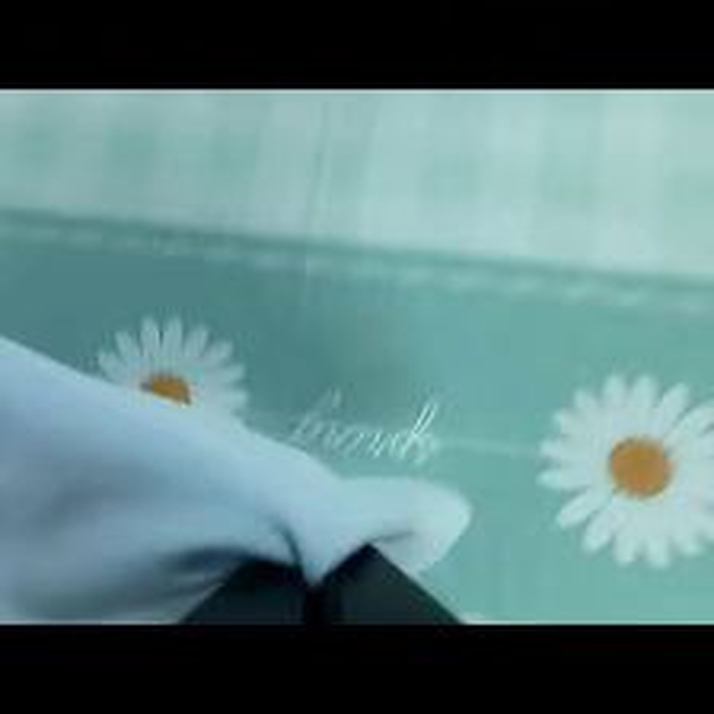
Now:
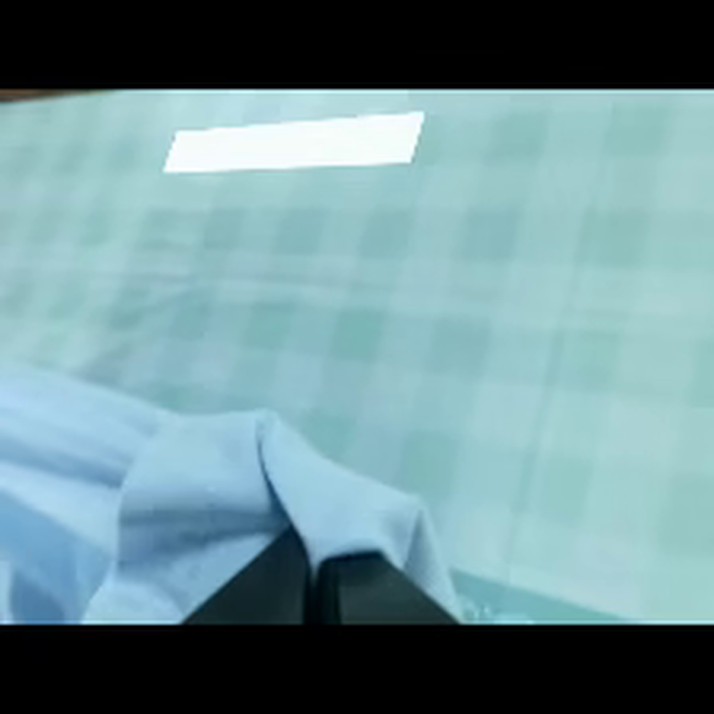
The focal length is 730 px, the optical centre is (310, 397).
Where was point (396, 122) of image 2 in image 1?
out of view
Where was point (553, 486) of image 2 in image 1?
[351, 162]
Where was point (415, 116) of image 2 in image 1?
out of view
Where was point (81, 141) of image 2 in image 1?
out of view
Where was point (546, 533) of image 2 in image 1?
[349, 200]
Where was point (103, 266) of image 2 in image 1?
out of view
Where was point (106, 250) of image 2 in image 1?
out of view
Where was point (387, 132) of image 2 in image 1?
out of view
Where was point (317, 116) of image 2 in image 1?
out of view
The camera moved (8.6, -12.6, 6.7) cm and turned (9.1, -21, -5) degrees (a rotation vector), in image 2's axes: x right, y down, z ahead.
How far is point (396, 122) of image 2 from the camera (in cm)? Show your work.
Same point in image 1: out of view, so can't triangulate
Depth ≈ 57.2 cm
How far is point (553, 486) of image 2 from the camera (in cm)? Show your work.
Same point in image 1: (351, 162)
Lens distortion: small
Without the rotation = (351, 162) rotated by (-9.1, 21, 5) degrees = (648, 286)
Disparity in y = 286 - 486 = -200 px
Pixels from centre = 286 - 397 = -111 px
Depth = (focal length * move down - pixels from centre * move ahead) / disparity = (730 * (-12.6) - (-111) * 6.7) / (-200) = (-9198 - (-743.7)) / (-200) = -8454.3 / (-200) = 42.3 cm
